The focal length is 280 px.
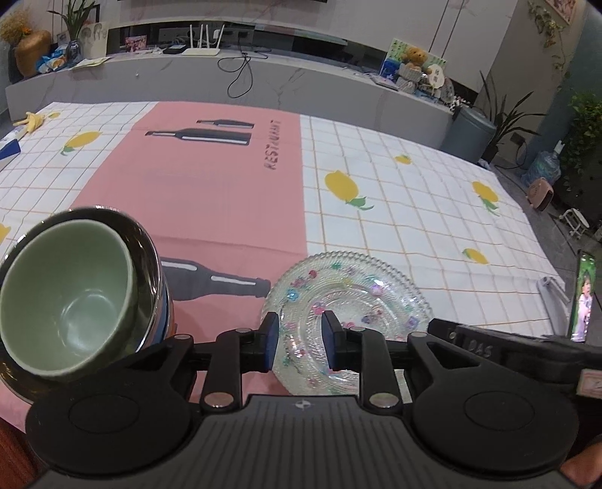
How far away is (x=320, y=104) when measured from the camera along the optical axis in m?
1.33

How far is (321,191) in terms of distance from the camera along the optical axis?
0.35 m

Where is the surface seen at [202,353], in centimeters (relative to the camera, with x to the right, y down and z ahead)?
(-3.3, 3.4, 8.6)

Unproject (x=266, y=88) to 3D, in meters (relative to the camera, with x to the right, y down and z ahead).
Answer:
(-0.176, -0.828, 1.249)

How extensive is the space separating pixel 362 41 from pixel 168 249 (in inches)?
63.75

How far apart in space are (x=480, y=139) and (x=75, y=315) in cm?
166.6

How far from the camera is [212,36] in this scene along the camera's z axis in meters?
1.14

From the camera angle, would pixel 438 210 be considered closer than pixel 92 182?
No

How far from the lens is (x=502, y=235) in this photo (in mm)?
402

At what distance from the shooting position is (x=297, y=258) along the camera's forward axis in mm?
273

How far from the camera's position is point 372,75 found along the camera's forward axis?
1.36m

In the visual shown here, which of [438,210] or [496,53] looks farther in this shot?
[496,53]

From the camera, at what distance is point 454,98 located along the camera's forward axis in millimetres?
1369

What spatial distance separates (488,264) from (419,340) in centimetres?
33.8

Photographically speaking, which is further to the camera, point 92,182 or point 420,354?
point 92,182

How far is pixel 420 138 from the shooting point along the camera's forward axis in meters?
1.46

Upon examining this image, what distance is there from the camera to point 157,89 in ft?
3.86

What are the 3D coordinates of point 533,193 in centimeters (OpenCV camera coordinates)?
(172.3, -43.3, 152.5)

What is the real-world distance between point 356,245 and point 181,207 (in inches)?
7.69

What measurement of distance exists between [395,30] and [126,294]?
176.4cm

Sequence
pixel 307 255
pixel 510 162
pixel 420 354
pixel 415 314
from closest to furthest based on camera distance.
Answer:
pixel 420 354 → pixel 415 314 → pixel 307 255 → pixel 510 162

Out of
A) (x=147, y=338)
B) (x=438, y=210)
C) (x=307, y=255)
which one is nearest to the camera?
(x=147, y=338)

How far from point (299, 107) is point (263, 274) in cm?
133.7
